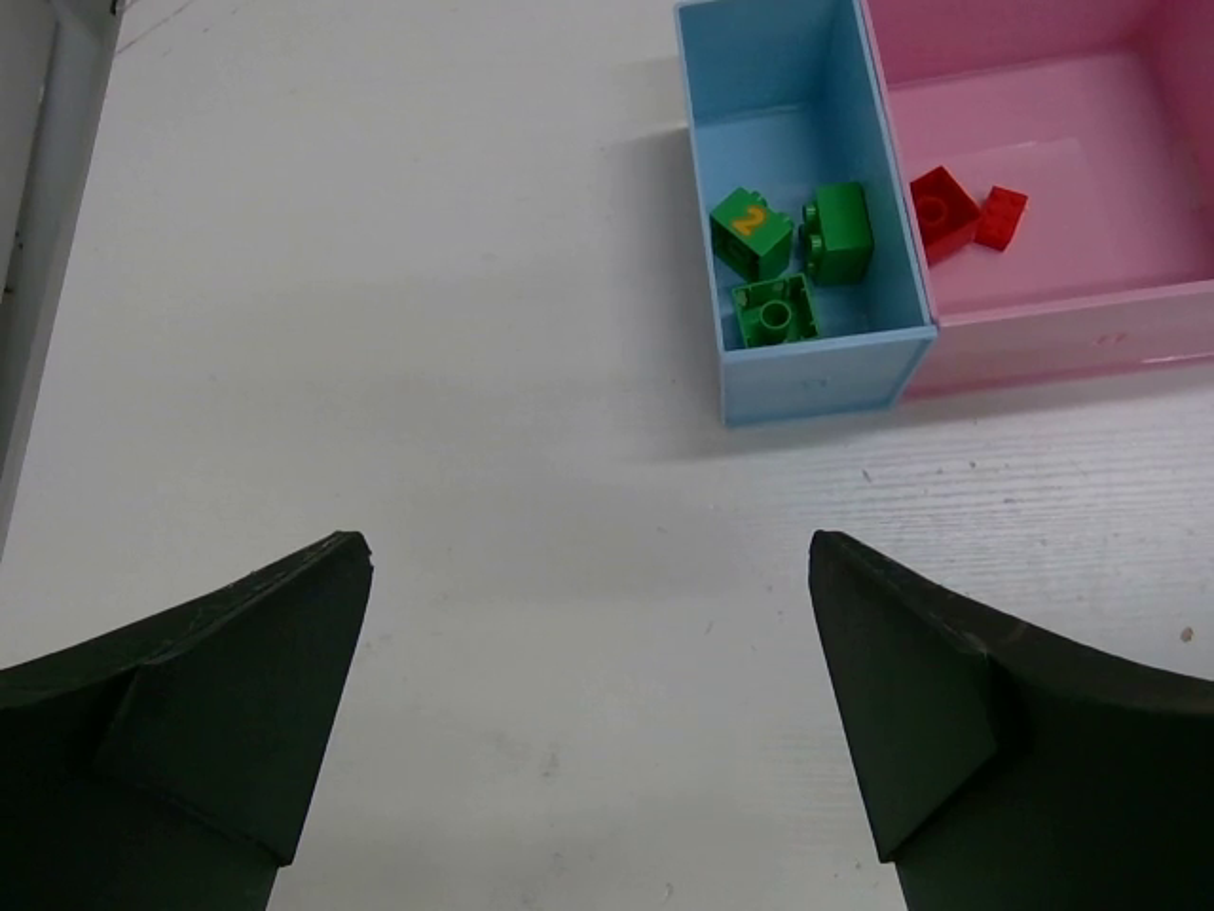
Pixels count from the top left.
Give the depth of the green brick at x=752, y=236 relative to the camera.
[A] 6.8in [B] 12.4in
[B]
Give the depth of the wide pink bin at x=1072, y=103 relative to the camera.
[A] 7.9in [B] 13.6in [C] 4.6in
[B]
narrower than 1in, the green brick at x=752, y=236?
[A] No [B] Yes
[A]
